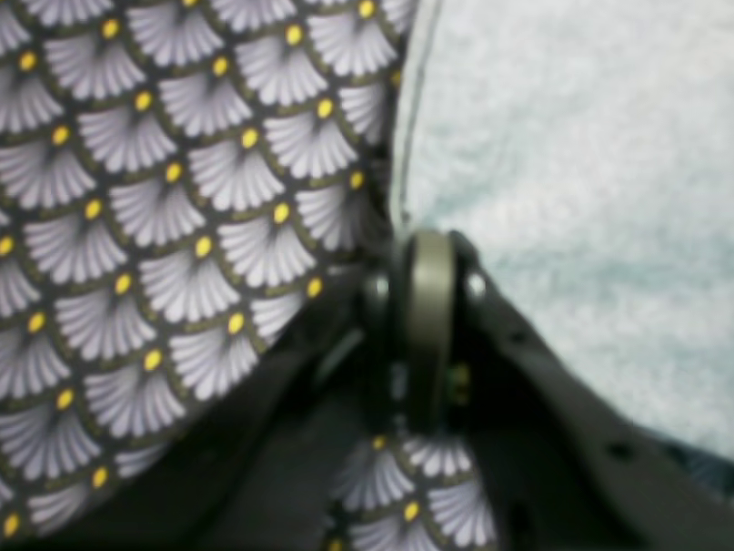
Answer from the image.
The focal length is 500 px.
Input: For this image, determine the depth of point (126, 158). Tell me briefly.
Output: 17.3 cm, roughly.
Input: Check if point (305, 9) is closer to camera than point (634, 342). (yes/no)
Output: no
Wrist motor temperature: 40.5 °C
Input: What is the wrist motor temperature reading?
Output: 40.5 °C
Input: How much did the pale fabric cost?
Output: The photo can't show what the fabric cost.
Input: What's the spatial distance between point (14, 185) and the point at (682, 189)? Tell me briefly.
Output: ~22.2 cm
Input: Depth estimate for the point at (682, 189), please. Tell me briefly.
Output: The depth is 15.8 cm.
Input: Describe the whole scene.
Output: A close-up view shows a dark surface patterned with pale fan shapes and yellow dots. A light blue-grey piece of fabric covers the right side, and a blurry dark gripper reaches in from the bottom.
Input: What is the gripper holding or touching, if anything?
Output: The gripper appears to be at the edge of a pale blue-grey fabric, though blur makes it hard to tell whether it is gripping it.
